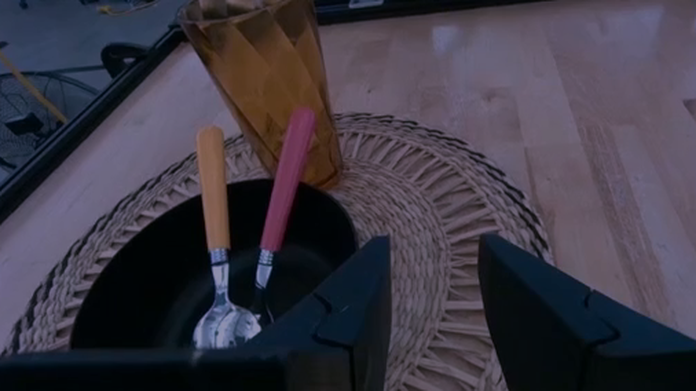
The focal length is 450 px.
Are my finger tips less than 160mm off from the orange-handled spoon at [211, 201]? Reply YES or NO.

NO

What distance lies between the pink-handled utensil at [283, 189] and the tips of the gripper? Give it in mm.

191

